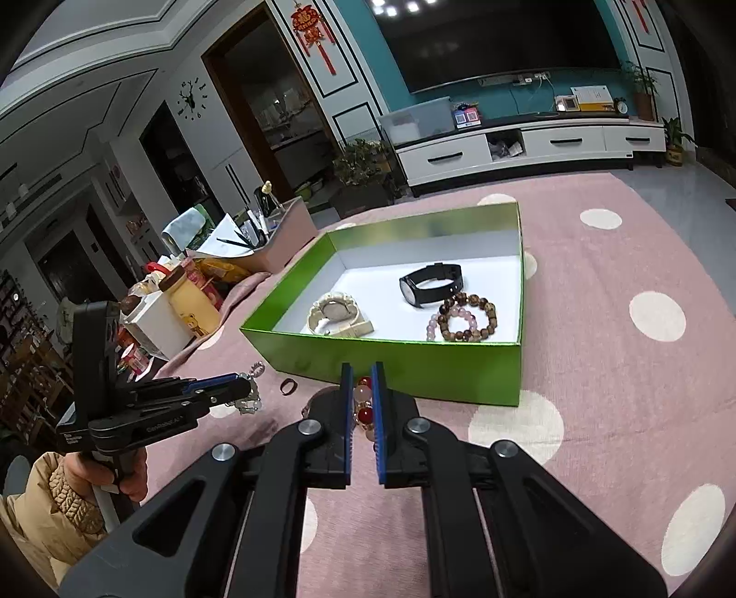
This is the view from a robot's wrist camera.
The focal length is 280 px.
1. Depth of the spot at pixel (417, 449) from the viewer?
7.2 cm
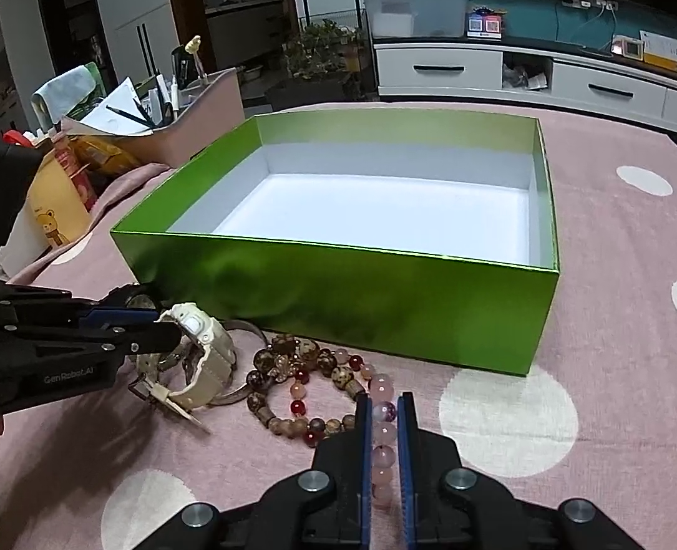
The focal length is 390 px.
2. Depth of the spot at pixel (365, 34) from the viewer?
174.8 cm
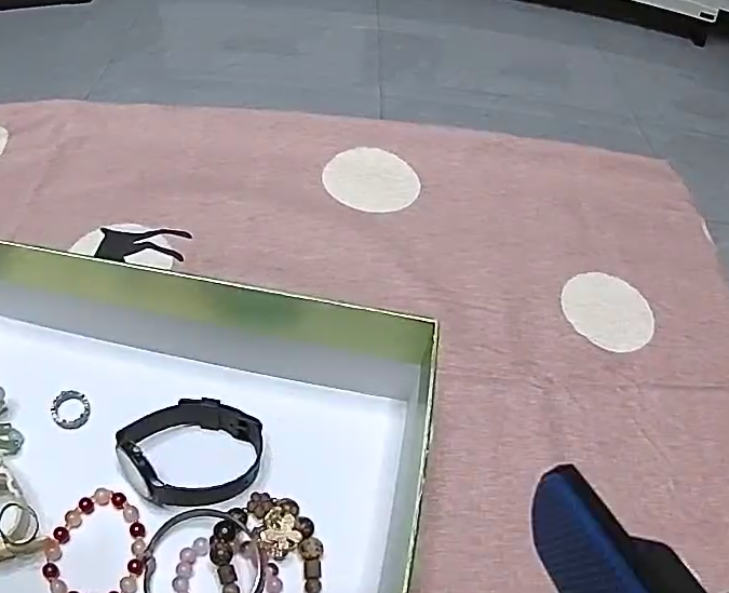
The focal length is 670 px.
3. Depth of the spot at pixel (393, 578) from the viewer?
26.6 cm
